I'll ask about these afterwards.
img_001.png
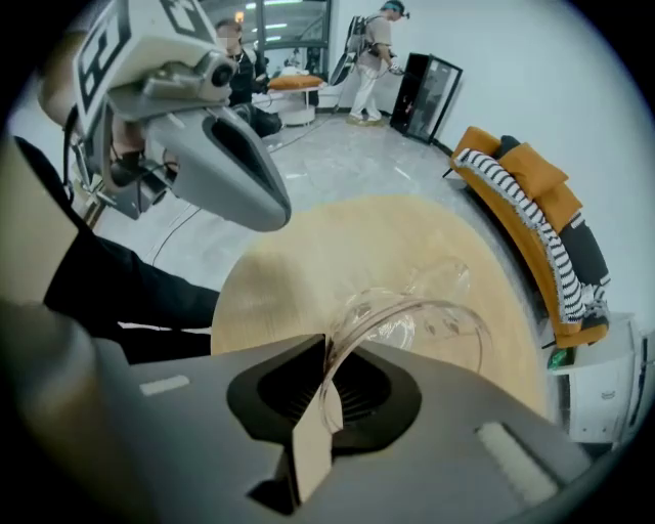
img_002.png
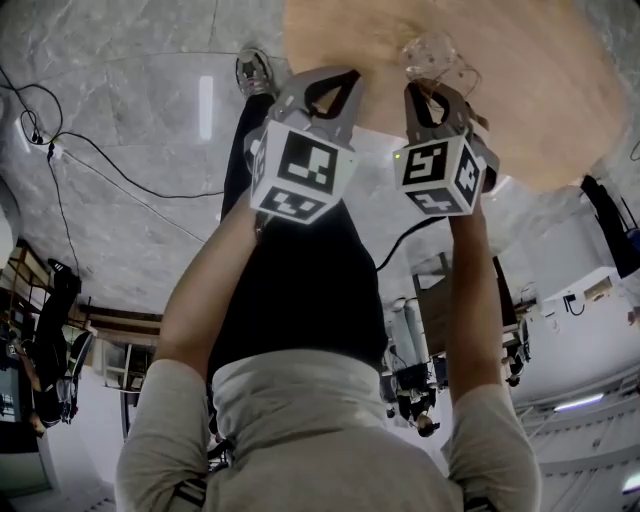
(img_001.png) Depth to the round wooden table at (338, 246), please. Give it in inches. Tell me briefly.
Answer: Close to 8.6 in.
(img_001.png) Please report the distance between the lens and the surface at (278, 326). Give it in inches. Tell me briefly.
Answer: It's roughly 6.5 in from the lens.
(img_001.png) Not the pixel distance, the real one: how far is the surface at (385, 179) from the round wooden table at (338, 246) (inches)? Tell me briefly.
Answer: Around 41.6 in.
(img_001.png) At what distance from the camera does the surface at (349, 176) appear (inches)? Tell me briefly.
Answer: It's roughly 39.5 in from the lens.
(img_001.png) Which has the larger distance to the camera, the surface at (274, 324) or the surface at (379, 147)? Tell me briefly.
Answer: The surface at (379, 147) is more distant.
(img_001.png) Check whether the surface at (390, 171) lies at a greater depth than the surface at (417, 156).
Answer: no
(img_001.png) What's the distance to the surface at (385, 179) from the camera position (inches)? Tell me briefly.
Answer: 40.1 in.
